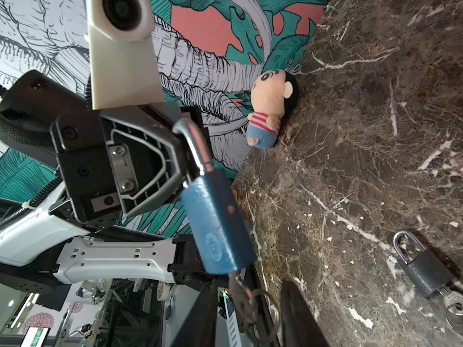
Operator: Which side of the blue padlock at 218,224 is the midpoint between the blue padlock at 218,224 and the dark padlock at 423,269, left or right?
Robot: right
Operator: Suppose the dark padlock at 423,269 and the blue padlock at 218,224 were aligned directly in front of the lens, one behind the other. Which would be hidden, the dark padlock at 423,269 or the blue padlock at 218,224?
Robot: the dark padlock
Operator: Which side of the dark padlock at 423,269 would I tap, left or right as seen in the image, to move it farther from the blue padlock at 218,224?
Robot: left
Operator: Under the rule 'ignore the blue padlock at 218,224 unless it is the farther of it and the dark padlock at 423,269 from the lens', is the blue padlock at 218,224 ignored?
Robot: yes
